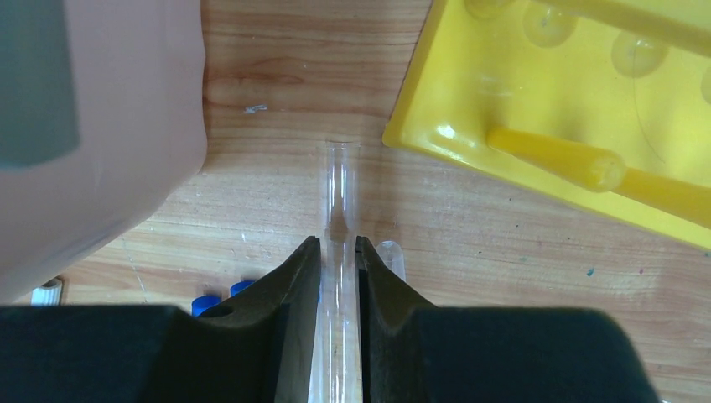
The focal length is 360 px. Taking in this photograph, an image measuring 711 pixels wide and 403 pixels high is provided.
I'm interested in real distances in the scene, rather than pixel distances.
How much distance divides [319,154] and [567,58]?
9.7cm

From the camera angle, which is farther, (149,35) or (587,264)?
(587,264)

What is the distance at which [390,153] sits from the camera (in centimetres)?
15.0

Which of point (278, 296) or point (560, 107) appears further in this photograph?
point (560, 107)

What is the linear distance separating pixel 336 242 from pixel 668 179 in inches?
4.51

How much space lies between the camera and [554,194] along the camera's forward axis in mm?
134

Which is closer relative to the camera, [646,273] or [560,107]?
[560,107]

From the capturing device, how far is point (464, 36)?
0.405ft

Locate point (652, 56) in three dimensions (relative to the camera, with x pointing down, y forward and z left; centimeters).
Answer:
(-4.8, 12.0, -10.1)

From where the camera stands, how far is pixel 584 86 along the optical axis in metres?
0.124

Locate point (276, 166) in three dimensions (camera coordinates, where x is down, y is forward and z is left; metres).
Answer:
(-0.014, 0.155, 0.033)

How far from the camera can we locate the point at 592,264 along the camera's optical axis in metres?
0.154

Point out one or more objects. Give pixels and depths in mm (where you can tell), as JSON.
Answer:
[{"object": "yellow holed rack", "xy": [521, 84], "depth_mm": 125}, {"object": "clear glass tube", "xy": [339, 185]}]

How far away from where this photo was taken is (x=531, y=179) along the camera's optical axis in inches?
5.24

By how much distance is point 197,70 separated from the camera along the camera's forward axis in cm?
14.3

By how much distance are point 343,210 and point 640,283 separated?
0.132m

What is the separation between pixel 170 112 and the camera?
12.5cm

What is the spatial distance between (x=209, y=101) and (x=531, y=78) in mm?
125
